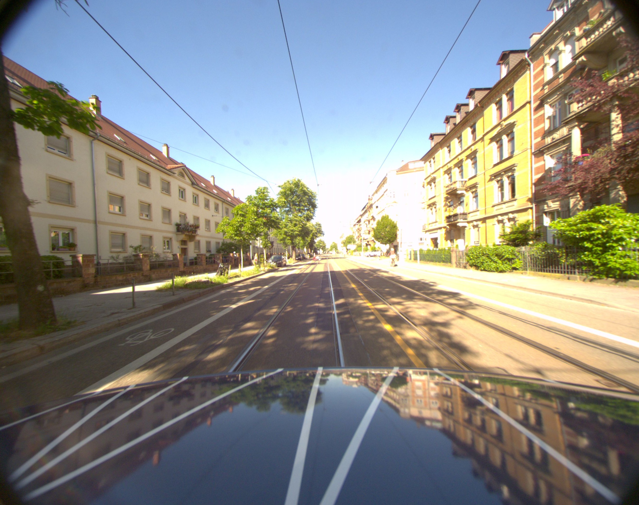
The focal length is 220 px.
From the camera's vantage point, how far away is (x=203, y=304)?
322 inches

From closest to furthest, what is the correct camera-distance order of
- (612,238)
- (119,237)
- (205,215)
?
1. (612,238)
2. (119,237)
3. (205,215)

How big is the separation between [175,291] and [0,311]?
15.0 feet

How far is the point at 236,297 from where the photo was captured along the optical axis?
913cm

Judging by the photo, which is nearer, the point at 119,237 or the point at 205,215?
the point at 119,237

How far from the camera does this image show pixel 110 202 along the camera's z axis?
17197 millimetres

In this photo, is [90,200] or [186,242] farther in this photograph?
[186,242]

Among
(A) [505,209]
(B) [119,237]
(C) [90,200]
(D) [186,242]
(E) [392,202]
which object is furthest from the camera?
(E) [392,202]

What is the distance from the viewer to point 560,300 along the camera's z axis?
6.87 metres

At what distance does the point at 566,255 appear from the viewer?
30.4 feet

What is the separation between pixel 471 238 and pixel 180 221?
32.2m

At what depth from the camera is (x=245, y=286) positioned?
12260 millimetres

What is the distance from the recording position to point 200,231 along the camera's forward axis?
2907cm

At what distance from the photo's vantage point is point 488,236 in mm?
21630

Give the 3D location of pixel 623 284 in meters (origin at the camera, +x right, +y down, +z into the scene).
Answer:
(9.90, 0.97, 7.34)

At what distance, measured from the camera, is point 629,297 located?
6.45 meters

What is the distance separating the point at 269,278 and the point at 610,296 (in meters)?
15.3

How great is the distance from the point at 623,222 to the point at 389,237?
4026 centimetres

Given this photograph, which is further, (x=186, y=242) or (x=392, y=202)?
(x=392, y=202)

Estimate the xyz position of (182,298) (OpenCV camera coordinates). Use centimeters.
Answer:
(-532, 166, 865)

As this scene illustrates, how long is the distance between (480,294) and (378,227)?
4118 cm

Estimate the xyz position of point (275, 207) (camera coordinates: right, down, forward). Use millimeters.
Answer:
(-4530, -4839, 22647)

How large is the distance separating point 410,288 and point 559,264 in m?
8.08
